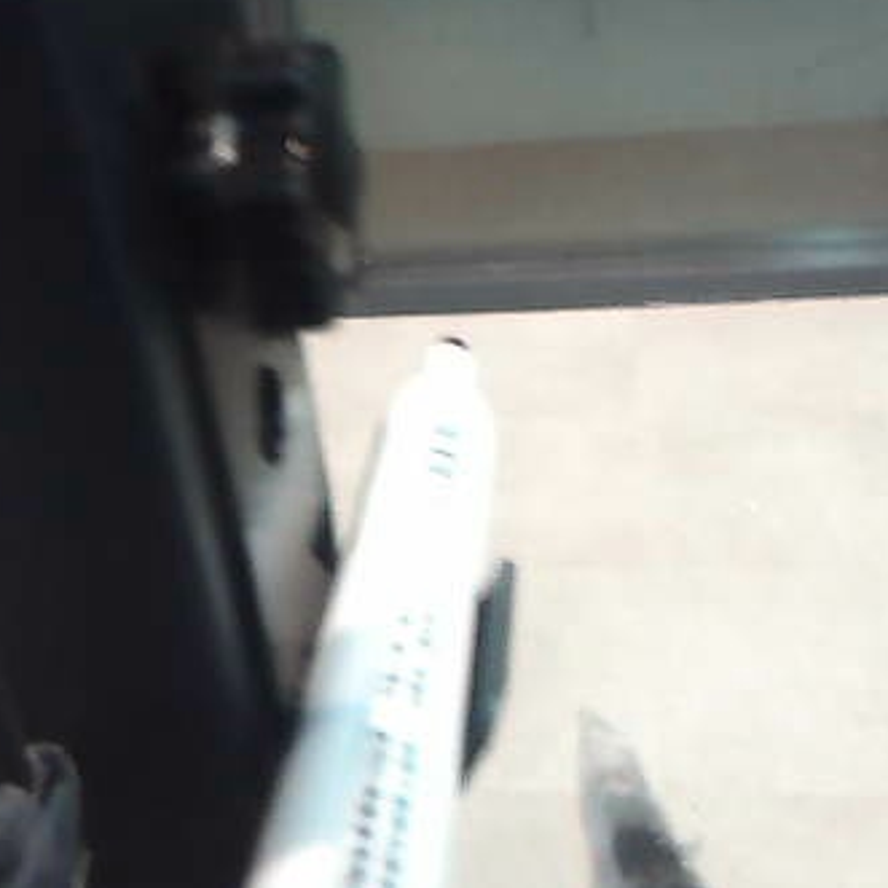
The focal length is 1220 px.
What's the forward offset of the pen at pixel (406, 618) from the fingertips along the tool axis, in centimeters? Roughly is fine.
2 cm

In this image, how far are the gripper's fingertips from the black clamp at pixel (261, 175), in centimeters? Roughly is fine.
5 cm

